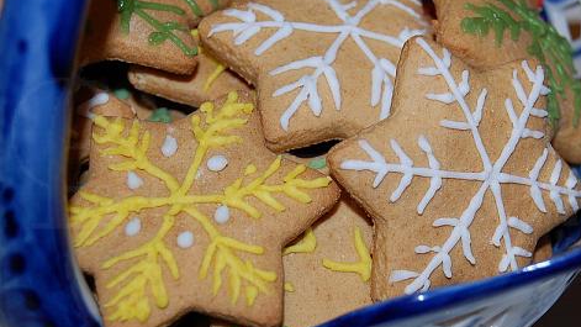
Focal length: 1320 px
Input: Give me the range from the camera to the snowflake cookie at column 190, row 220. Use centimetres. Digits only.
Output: 37.3
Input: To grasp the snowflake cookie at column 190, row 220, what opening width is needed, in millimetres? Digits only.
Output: 69
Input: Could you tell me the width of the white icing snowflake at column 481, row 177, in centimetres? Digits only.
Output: 7.3
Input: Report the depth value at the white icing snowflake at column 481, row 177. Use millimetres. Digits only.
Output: 386
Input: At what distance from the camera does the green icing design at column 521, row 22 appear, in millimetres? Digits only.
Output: 423
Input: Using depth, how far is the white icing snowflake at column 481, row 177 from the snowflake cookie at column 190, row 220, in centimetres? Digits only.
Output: 8.5
